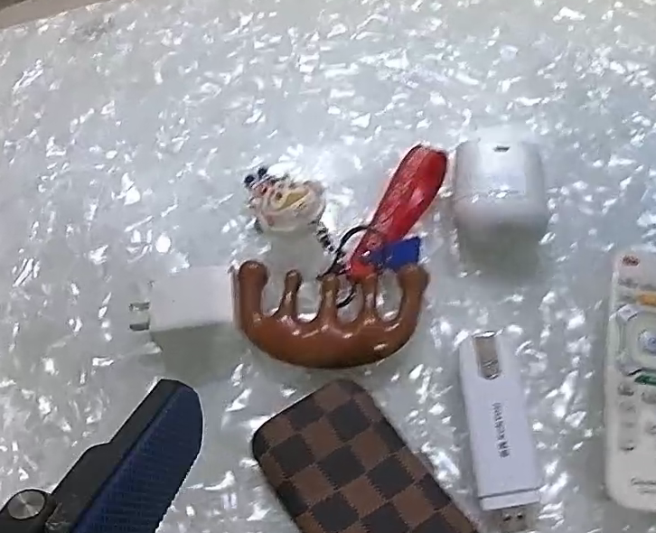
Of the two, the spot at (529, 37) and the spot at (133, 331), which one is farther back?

The spot at (529, 37)

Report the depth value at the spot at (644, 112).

~36.5 cm

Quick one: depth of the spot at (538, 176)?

~30.0 cm

